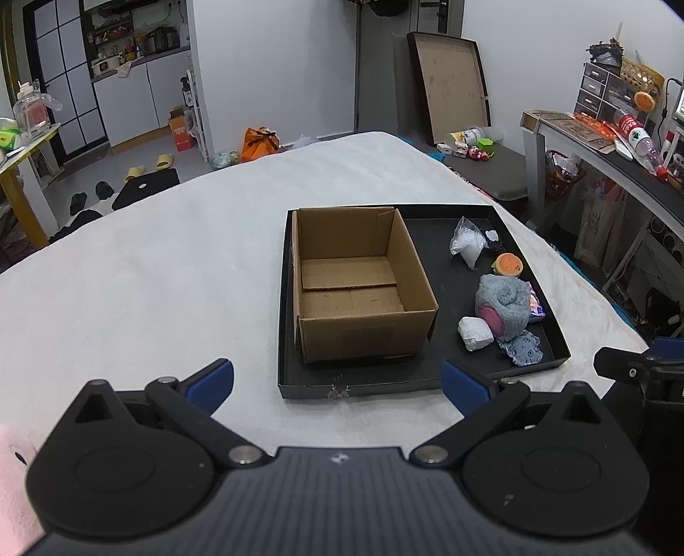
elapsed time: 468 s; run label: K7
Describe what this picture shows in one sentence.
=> A robot's gripper faces a white-covered table holding a black tray with an open cardboard box and several small soft-looking items, with a cluttered room behind it.
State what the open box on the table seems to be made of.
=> Brown cardboard
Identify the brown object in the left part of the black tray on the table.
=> It is an open, empty cardboard box.
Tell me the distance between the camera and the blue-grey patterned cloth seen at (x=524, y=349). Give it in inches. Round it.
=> 15 inches
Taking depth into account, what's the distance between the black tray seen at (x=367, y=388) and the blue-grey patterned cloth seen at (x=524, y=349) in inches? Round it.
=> 9 inches
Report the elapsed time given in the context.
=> 468 s
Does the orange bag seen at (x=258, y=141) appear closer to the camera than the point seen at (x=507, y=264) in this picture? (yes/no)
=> no
